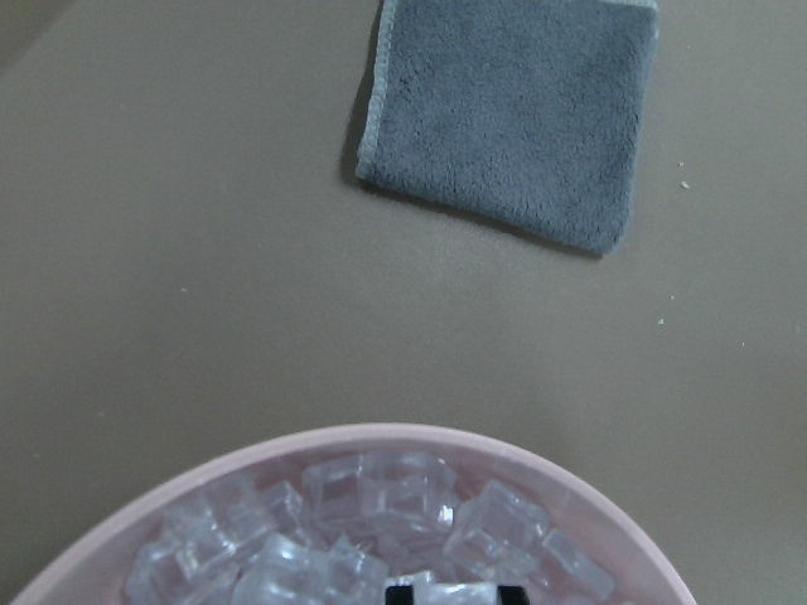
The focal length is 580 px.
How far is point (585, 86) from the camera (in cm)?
26.4
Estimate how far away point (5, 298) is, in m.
0.210
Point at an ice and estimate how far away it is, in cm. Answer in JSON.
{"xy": [499, 528], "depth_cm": 17.0}
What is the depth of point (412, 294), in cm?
24.6
